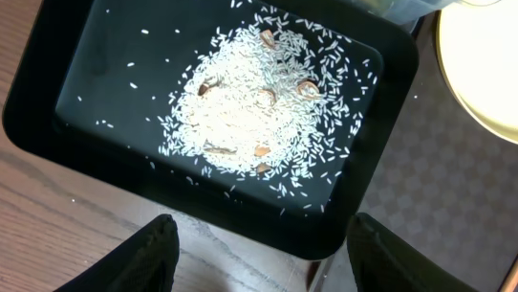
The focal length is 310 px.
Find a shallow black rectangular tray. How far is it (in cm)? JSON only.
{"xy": [40, 114], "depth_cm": 25.2}
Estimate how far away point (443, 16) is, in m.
0.248
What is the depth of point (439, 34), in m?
0.245
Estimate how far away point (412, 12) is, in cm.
22.3
